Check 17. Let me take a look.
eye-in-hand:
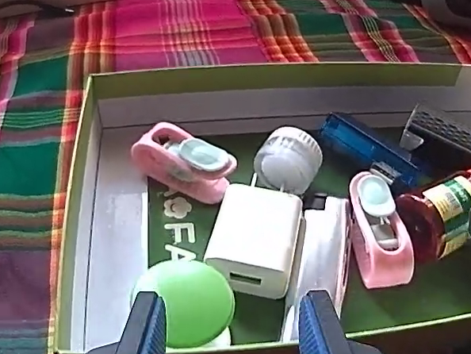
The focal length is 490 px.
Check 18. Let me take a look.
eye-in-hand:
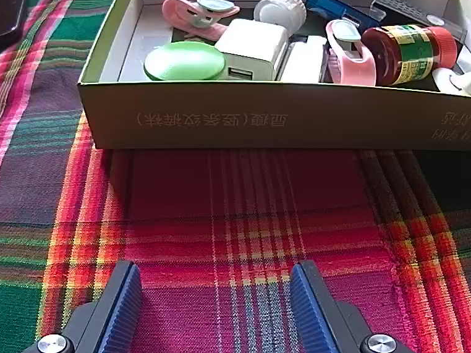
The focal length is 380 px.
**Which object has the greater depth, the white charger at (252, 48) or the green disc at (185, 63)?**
the white charger

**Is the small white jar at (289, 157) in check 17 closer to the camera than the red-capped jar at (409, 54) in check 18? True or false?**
false

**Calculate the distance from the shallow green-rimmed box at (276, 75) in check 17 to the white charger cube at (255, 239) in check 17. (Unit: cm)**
about 9.8 cm

